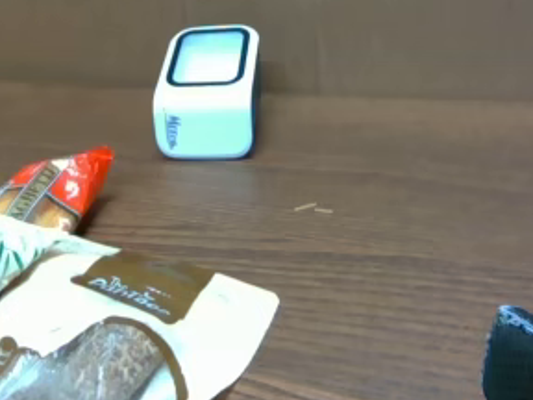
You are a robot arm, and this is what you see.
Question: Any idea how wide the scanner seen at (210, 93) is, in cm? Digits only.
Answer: 9.1

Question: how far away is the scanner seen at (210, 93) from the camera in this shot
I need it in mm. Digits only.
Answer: 526

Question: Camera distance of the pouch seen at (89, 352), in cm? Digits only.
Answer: 30.9

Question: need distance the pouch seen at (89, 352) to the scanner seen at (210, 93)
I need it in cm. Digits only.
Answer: 26.8

